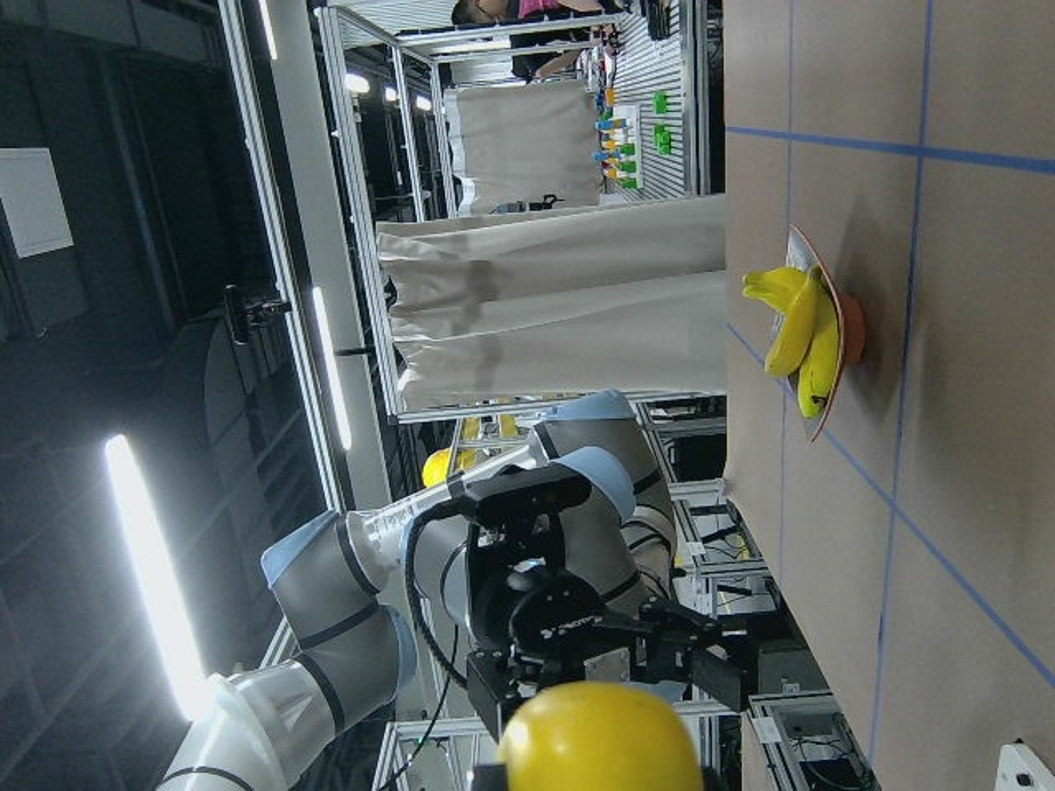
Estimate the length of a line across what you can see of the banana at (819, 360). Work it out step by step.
Physical span: about 15.8 cm
Edge pixels: (808, 417), (831, 299)
Apparent span = sqrt((831 - 808)^2 + (417 - 299)^2) = 120 px
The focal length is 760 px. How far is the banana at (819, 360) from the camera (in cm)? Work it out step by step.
Distance = focal length * physical span / apparent span = 760 * 15.8 / 120 = 100.1 cm
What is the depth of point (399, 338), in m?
2.191
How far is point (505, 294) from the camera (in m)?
2.134
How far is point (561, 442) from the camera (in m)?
0.831
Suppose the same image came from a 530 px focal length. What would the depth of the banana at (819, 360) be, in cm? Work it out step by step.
Distance = focal length * physical span / apparent span = 530 * 15.8 / 120 = 69.8 cm
